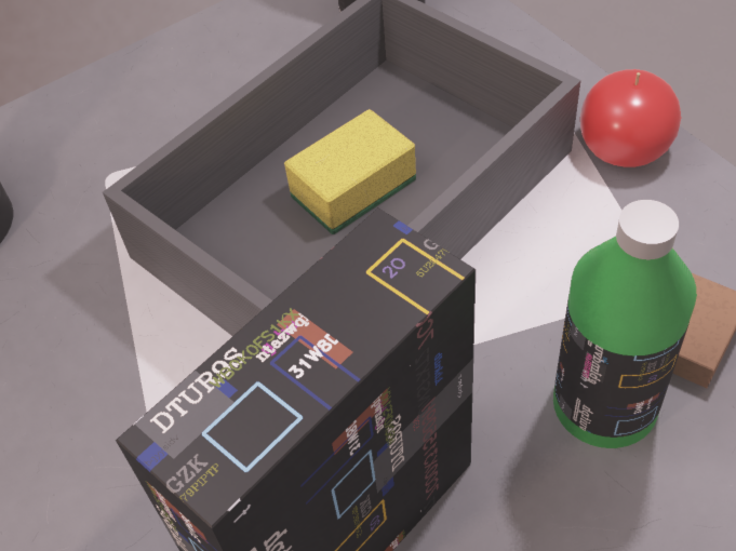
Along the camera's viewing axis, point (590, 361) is 571 mm out.
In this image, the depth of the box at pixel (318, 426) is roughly 429 mm.
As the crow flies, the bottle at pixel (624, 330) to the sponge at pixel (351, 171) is 279 mm.
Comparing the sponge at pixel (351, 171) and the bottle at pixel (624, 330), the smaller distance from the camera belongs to the bottle.
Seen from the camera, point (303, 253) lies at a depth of 750 mm.
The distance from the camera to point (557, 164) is 790 mm.
